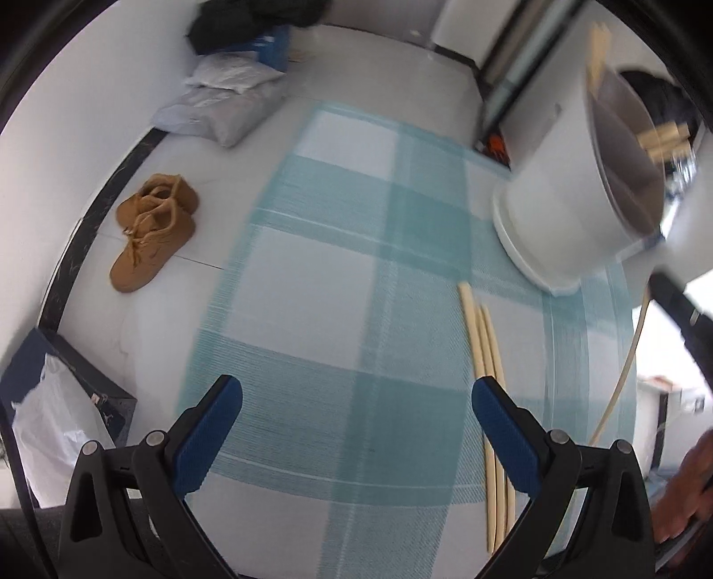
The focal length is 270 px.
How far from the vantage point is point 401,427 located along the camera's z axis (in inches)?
5.47

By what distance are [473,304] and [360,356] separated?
0.279 ft

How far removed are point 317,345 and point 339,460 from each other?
0.063 metres

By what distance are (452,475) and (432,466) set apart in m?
0.016

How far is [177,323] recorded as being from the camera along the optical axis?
522 millimetres

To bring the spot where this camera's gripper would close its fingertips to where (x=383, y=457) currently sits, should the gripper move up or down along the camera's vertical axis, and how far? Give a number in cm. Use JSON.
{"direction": "down", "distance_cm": 4.8}

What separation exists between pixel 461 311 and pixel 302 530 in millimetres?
165

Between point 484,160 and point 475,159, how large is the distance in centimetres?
1.4

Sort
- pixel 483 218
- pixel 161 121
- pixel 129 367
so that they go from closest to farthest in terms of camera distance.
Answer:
pixel 483 218, pixel 129 367, pixel 161 121

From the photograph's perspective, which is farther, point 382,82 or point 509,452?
point 382,82

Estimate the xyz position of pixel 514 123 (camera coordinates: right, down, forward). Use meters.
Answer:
(0.651, -0.739, 0.802)

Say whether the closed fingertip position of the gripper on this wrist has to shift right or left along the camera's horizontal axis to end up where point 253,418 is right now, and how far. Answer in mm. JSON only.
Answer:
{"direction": "left", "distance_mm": 52}

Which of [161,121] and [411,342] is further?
[161,121]

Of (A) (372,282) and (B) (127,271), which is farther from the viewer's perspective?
(B) (127,271)

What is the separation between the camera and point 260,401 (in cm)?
12.8

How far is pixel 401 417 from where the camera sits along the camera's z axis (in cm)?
14.1

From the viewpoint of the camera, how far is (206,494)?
0.104 meters

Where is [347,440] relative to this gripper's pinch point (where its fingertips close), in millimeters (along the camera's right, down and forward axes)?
(-4, 37, 1)

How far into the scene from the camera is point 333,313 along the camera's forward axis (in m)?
0.153

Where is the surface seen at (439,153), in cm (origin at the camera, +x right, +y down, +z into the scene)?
(7.9, -14.2, 22.3)

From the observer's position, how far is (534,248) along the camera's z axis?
0.168m

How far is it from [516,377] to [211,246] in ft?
2.144

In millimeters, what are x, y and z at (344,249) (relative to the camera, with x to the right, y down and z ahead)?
(-7, -34, 167)

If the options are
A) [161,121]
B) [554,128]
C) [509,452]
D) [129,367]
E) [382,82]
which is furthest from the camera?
[382,82]

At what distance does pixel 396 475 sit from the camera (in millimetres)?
129

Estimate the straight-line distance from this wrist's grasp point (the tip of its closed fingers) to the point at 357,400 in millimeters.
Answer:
19

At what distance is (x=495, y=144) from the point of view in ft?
2.761
